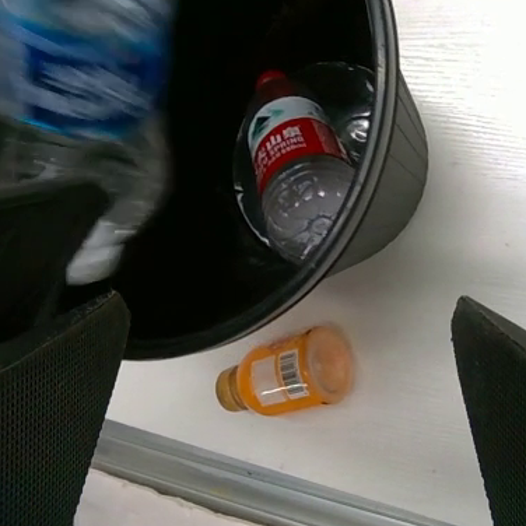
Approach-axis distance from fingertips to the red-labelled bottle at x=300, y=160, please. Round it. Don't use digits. sixteen centimetres
